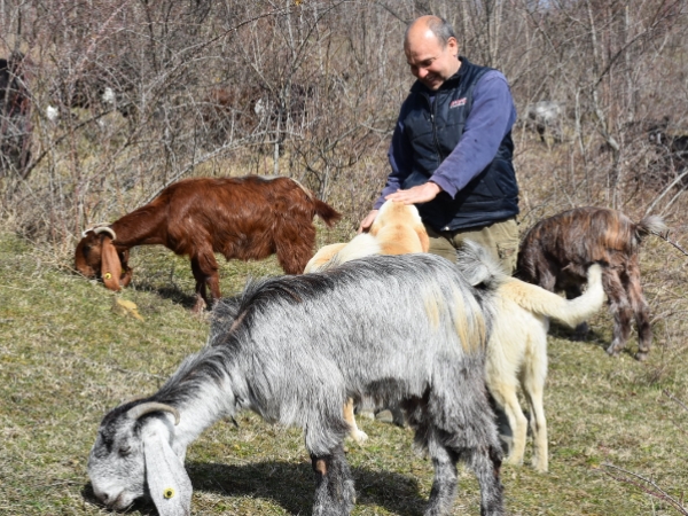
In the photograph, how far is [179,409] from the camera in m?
4.31

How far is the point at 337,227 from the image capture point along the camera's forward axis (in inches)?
490

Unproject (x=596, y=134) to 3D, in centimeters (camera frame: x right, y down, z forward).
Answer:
(380, -186, 1466)

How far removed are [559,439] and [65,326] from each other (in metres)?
3.95

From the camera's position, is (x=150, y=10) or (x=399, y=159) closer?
(x=399, y=159)

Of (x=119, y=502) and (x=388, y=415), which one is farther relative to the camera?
(x=388, y=415)

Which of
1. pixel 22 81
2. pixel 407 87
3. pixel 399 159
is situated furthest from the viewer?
pixel 407 87

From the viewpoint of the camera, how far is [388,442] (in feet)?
21.4

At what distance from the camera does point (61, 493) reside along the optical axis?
15.1ft

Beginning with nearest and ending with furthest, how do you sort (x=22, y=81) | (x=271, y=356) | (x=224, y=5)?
(x=271, y=356), (x=22, y=81), (x=224, y=5)

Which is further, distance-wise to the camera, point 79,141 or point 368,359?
point 79,141

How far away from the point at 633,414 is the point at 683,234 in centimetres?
534

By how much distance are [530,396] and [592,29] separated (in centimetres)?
803

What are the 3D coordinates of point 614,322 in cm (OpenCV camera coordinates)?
(289, 69, 1045)

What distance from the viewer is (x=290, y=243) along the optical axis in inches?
367

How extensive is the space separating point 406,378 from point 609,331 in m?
7.15

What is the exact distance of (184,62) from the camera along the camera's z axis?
10.1 m

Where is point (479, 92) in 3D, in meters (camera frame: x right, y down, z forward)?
(0.79, -0.96, 5.63)

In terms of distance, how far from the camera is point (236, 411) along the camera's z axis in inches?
177

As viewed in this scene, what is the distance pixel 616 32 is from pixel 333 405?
1082cm

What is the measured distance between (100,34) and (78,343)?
11.9 feet

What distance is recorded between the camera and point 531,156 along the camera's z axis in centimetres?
1412

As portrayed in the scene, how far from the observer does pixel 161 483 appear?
166 inches
